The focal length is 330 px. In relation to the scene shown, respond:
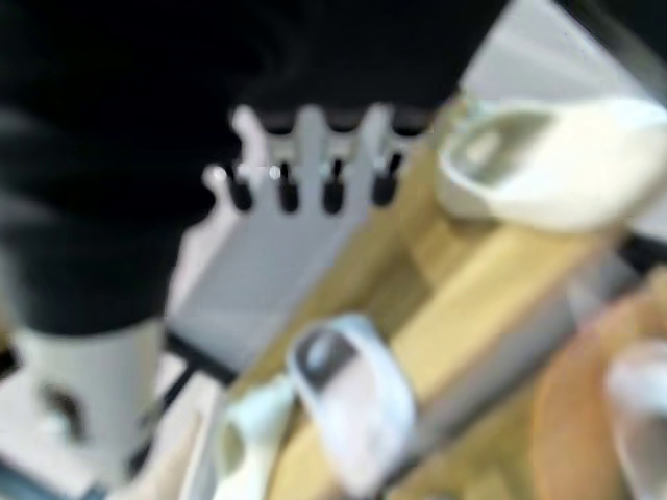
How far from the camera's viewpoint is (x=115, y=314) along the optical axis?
0.281 feet

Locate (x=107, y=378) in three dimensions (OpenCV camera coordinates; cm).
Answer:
(-8.0, 4.3, 12.6)

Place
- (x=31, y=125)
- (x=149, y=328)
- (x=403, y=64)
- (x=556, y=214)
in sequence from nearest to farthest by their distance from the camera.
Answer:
1. (x=31, y=125)
2. (x=403, y=64)
3. (x=149, y=328)
4. (x=556, y=214)

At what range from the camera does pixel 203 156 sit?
0.069 meters

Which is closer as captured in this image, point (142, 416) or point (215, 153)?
point (215, 153)

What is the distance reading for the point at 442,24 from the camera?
70mm

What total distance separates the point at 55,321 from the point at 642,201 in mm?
288

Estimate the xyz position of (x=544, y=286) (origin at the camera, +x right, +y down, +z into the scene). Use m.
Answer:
(0.154, 0.014, 0.225)

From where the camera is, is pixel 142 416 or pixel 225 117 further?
pixel 142 416

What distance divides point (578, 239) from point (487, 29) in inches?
7.60

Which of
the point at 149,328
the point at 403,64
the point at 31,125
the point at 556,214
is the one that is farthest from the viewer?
the point at 556,214

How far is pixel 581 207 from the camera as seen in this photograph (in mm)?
209

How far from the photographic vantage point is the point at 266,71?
0.065 m

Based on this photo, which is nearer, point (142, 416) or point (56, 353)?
point (56, 353)

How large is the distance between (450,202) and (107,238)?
29.3 centimetres

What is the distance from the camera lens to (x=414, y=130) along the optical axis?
0.116 metres

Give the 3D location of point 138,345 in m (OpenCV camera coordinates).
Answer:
(-0.067, 0.030, 0.123)

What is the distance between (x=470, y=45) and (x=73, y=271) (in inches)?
4.10

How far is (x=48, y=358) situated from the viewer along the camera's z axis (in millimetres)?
95

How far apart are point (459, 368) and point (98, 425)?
0.764ft

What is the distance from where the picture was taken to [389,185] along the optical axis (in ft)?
0.498

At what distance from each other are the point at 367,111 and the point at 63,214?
8.0 centimetres

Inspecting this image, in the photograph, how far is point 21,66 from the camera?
0.047 meters
